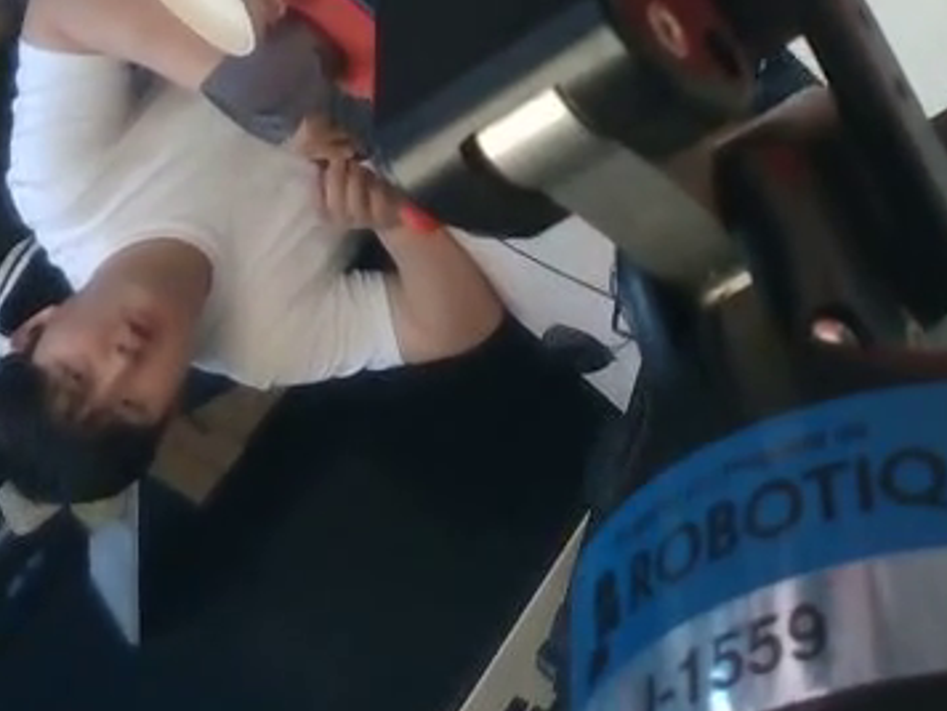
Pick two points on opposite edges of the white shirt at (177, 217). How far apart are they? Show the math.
True size ≈ 51.2 cm
Opposite edges: (13, 118), (398, 351)
Apparent size = √((398 − 13)² + (351 − 118)²) = 450 px
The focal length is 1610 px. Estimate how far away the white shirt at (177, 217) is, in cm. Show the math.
Depth = focal length × true size / apparent size = 1610 × 51.2 / 450 = 183.2 cm
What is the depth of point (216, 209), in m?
1.904
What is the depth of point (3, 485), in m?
3.182
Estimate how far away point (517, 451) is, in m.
3.024
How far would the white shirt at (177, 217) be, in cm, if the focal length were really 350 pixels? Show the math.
Depth = focal length × true size / apparent size = 350 × 51.2 / 450 = 39.8 cm
